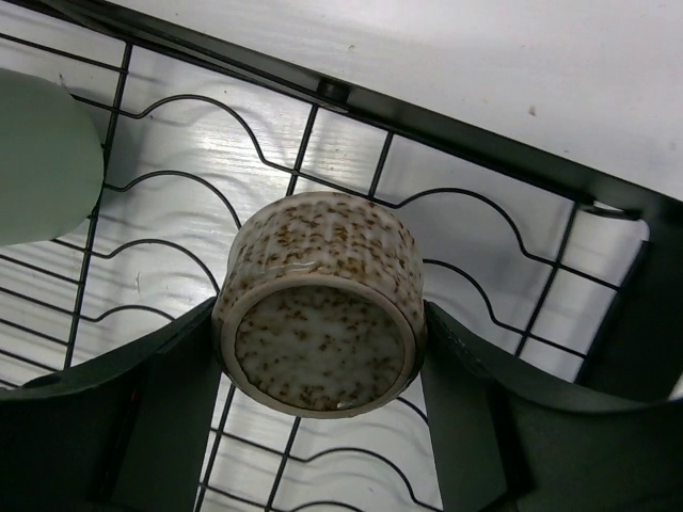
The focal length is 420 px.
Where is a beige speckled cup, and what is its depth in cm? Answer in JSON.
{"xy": [321, 336], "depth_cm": 12.0}
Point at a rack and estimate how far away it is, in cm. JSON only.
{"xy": [634, 315], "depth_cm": 18.2}
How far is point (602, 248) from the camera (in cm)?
20.9
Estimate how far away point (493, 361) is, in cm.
9.0
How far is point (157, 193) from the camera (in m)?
0.223
